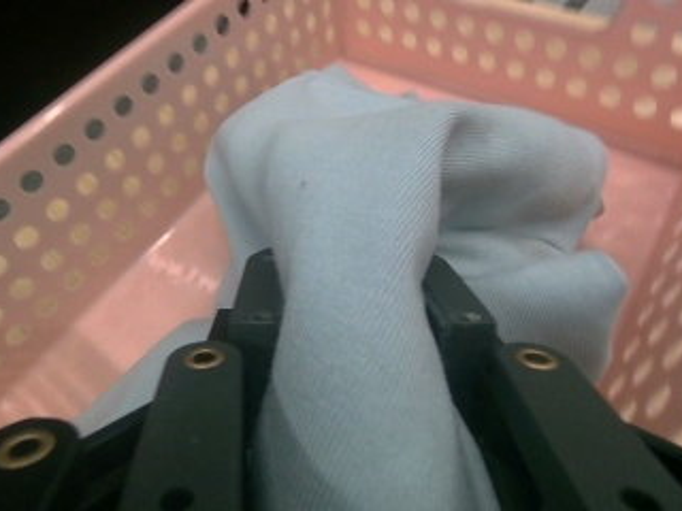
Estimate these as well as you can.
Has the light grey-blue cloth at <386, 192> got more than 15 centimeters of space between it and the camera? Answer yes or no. no
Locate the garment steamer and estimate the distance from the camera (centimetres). No garment steamer in view, so I can't say.
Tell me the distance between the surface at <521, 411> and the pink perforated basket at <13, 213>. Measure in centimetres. 17.2 centimeters
